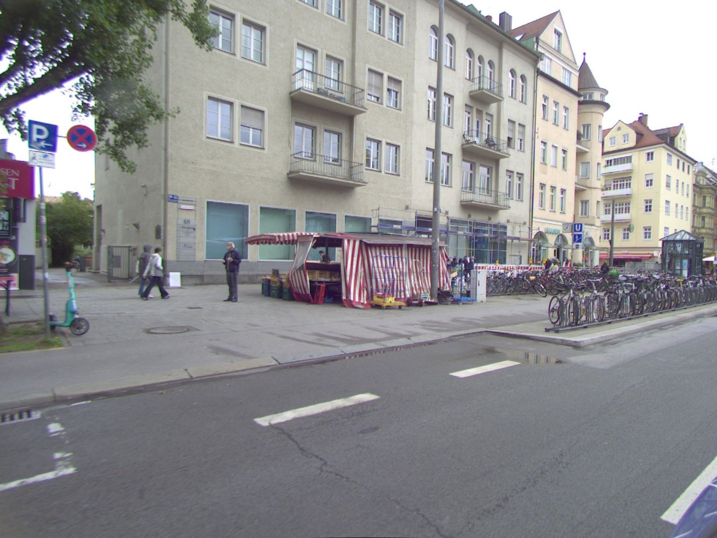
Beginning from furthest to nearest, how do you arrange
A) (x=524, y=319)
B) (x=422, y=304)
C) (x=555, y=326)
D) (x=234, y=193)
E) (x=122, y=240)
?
(x=122, y=240) > (x=234, y=193) > (x=422, y=304) > (x=524, y=319) > (x=555, y=326)

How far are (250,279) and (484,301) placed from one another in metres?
11.2

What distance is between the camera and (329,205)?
24103 mm

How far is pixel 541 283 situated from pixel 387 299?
28.7 ft

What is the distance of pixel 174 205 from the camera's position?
1893cm

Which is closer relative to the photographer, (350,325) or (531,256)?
(350,325)

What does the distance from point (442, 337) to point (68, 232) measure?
1656 inches

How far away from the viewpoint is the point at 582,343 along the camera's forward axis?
8438 millimetres

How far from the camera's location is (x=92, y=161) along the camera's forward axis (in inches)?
1231

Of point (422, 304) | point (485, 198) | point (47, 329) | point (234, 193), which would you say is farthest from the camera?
point (485, 198)

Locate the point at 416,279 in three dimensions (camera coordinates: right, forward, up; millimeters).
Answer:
(1913, 14702, -324)

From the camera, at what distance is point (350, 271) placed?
13.4 metres

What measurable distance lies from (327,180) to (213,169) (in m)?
5.93

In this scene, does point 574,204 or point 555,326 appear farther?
point 574,204

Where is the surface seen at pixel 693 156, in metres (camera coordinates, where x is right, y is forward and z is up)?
(51.64, 67.32, 16.62)

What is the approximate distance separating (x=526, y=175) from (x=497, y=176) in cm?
393

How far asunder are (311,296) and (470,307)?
525 cm

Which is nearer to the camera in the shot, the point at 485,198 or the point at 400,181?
the point at 400,181

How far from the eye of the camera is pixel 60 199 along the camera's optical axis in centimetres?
4186

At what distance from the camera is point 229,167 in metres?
20.4

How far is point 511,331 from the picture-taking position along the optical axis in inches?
370

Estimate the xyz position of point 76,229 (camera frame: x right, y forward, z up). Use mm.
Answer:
(-26008, 41474, 3494)

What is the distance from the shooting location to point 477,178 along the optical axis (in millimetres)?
33097
